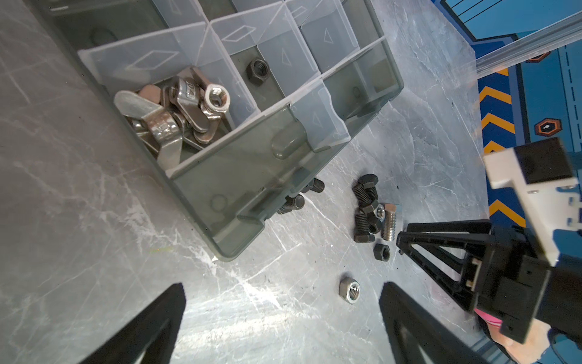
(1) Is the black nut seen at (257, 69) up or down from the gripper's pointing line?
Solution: In the tool frame, the vertical direction toward the black nut seen at (257, 69) is up.
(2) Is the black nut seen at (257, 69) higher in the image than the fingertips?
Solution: Yes.
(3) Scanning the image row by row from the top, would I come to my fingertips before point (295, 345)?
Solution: Yes.
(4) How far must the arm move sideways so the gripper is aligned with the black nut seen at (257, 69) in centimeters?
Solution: Relative to the jaws, the side-to-side position of the black nut seen at (257, 69) is 2.4cm left.
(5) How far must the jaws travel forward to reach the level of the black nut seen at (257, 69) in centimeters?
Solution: Depth-wise, along the approach, the black nut seen at (257, 69) lies in front of the fingers by 17.3cm.
